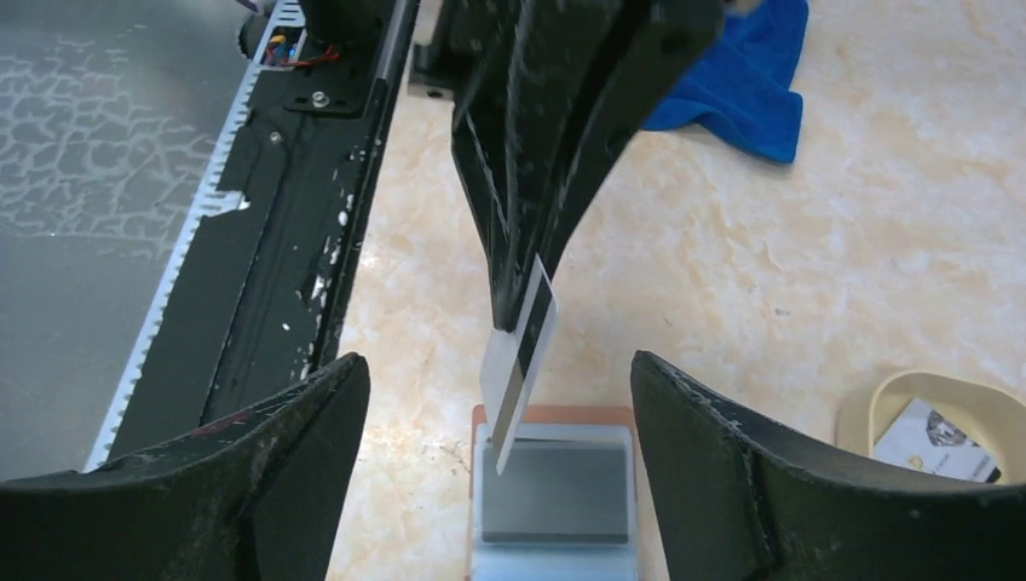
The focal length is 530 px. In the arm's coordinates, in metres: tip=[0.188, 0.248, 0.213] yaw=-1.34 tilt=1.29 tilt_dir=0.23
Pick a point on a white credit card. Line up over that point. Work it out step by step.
White credit card: pixel (514, 354)
Where the gripper would land: (501, 404)
Gap right in the image ≈ 0.005 m
Gap up in the image ≈ 0.016 m
Image right, in the arm's axes = (cos(yaw), sin(yaw)) = (cos(-1.34), sin(-1.34)) = (0.229, -0.973)
Image up, in the arm's axes = (-sin(yaw), cos(yaw)) = (0.973, 0.229)
Move = gap right × image right + gap up × image up = 0.005 × (0.229, -0.973) + 0.016 × (0.973, 0.229) = (0.017, -0.001) m
Target = tip + move = (0.188, 0.248) + (0.017, -0.001) = (0.205, 0.247) m
Distance to move = √(0.017² + (-0.001)²) = 0.017 m
Lined up to begin with (within 0.02 m)? 0.017 < 0.02, so yes
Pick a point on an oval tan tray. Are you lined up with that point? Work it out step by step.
Oval tan tray: pixel (981, 408)
Where the gripper would land: (501, 404)
Gap right in the image ≈ 0.300 m
Gap up in the image ≈ 0.025 m
Image right, in the arm's axes = (cos(yaw), sin(yaw)) = (cos(-1.34), sin(-1.34)) = (0.229, -0.973)
Image up, in the arm's axes = (-sin(yaw), cos(yaw)) = (0.973, 0.229)
Move = gap right × image right + gap up × image up = 0.300 × (0.229, -0.973) + 0.025 × (0.973, 0.229) = (0.093, -0.286) m
Target = tip + move = (0.188, 0.248) + (0.093, -0.286) = (0.281, -0.038) m
Distance to move = √(0.093² + (-0.286)²) = 0.301 m
Lined up (within 0.02 m)? 0.301 ≥ 0.02, so no
